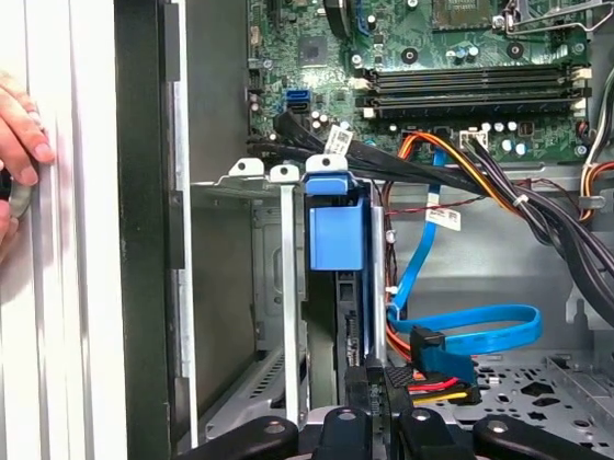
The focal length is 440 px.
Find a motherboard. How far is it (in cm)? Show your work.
Location: (384, 45)
Opposite edges: (249, 57), (588, 57)
Size in pixels = 588 - 249 = 339 px
Real size: about 24.5 cm
Depth = focal length * real size / size in pixels = 440 * 24.5 / 339 = 31.8 cm
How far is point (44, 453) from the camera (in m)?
0.366
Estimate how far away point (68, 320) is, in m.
0.364
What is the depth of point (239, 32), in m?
0.307
